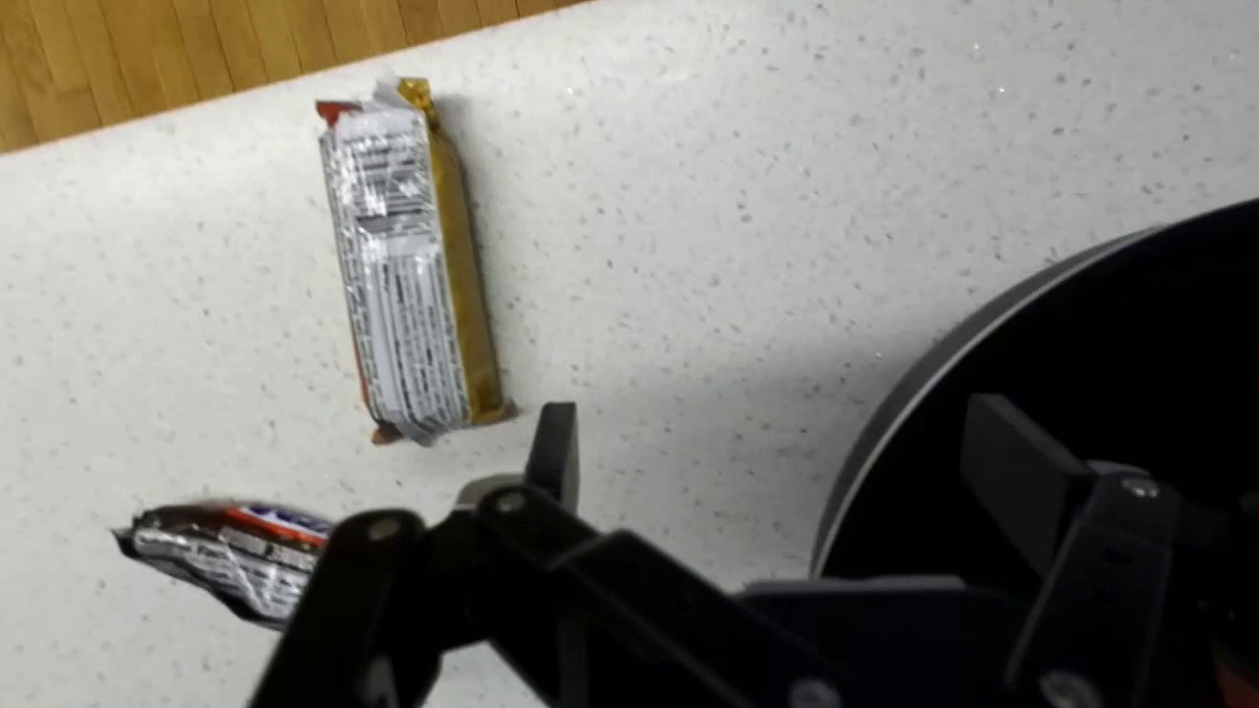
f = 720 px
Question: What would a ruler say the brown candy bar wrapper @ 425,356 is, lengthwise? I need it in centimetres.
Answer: Around 11.3 cm

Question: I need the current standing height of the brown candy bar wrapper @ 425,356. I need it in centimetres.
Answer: Around 2.7 cm

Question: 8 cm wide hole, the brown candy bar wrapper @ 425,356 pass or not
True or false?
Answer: True

